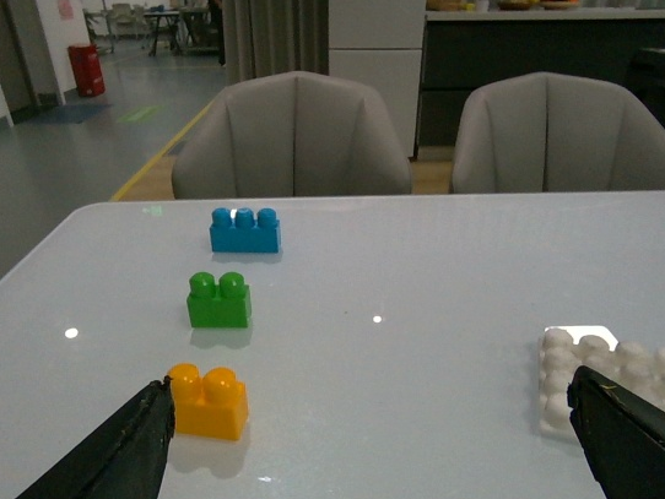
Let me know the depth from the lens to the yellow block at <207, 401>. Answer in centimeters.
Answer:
38.6 cm
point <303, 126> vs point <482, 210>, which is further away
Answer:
point <303, 126>
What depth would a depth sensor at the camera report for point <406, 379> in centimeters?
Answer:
47.4 cm
